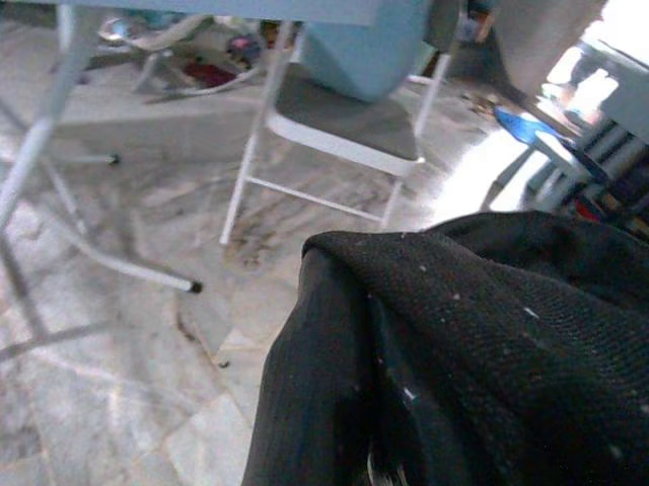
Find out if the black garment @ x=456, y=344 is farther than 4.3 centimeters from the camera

Yes

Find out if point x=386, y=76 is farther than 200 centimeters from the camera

No

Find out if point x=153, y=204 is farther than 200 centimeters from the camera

No

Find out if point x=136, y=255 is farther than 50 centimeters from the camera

Yes

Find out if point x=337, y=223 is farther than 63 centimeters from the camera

Yes

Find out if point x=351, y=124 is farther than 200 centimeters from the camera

No

